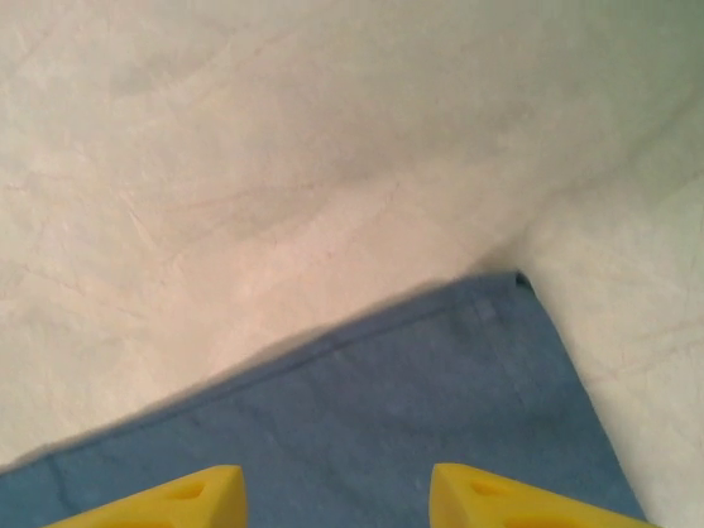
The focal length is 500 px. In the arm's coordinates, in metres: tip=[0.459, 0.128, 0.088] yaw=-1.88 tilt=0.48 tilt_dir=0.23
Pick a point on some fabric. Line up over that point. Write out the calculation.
Fabric: pixel (458, 374)
Where the gripper would land: (391, 398)
Gap right in the image ≈ 0.020 m
Gap up in the image ≈ 0.009 m
Image right, in the arm's axes = (cos(yaw), sin(yaw)) = (cos(-1.88), sin(-1.88)) = (-0.304, -0.953)
Image up, in the arm's axes = (-sin(yaw), cos(yaw)) = (0.953, -0.304)
Move = gap right × image right + gap up × image up = 0.020 × (-0.304, -0.953) + 0.009 × (0.953, -0.304) = (0.002, -0.022) m
Target = tip + move = (0.459, 0.128) + (0.002, -0.022) = (0.461, 0.106) m
Length of the move = √(0.002² + (-0.022)²) = 0.022 m
Lined up already (within 0.02 m)? 0.022 ≥ 0.02, so no
